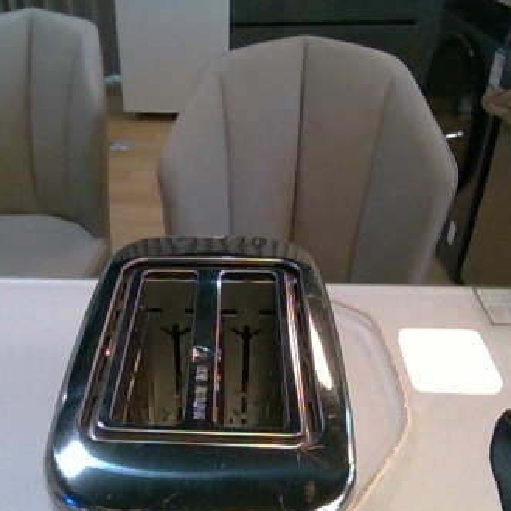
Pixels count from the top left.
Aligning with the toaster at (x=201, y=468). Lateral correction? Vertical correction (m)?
left: 0.001, then down: 0.146

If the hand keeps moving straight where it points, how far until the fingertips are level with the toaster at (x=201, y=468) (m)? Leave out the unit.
0.132

